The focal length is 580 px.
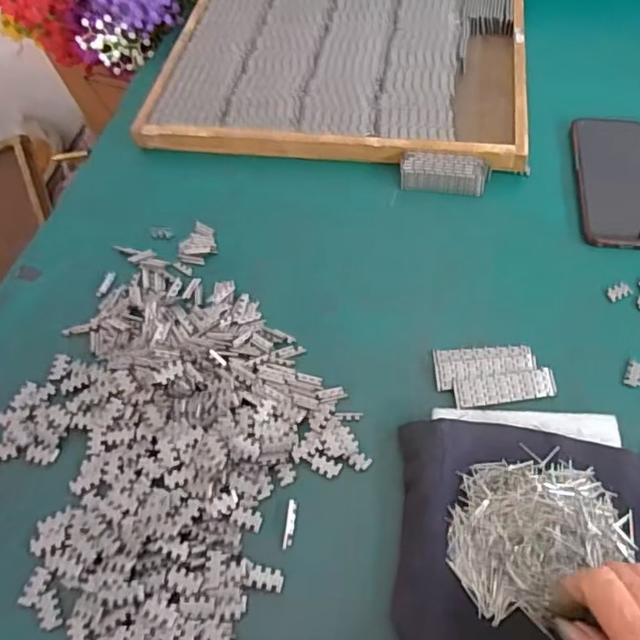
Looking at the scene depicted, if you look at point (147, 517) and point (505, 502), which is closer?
point (505, 502)

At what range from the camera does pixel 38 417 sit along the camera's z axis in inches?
18.77

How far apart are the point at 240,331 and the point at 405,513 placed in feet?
0.64

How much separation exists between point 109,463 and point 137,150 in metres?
0.33

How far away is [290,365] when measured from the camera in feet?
1.56

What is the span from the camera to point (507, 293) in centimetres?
49.5

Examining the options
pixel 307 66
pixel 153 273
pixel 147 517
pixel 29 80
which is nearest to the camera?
pixel 147 517

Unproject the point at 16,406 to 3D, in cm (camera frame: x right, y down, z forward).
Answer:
(-22.6, 6.3, 48.3)

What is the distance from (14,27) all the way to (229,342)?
2.039ft

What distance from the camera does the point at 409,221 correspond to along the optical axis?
54.1 cm

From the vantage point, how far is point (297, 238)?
54.2 cm

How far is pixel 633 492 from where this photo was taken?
15.14 inches

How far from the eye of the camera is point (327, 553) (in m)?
0.41

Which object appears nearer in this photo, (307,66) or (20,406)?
(20,406)

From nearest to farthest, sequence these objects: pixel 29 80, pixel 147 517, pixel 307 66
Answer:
pixel 147 517 < pixel 307 66 < pixel 29 80

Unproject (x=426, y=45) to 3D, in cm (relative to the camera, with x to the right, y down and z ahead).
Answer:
(12.0, -31.2, 62.7)

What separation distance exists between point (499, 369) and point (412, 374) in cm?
6.9

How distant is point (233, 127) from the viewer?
59.4cm

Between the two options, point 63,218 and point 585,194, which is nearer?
point 585,194

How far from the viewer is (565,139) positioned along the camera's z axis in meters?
0.56

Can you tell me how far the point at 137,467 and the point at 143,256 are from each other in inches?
7.65

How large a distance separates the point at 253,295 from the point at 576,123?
372mm

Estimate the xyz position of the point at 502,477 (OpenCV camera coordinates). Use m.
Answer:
(0.126, 0.108, 0.395)
